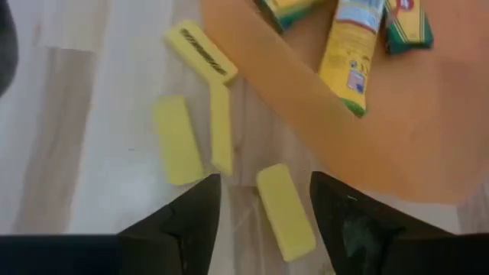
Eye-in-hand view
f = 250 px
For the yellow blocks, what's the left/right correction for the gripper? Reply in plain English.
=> About 0.5 inches right, I think.
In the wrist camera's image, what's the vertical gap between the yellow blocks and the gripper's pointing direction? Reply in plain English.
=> Move 1.5 inches down.
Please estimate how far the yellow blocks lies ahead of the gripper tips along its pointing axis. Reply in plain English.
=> About 1.2 inches.
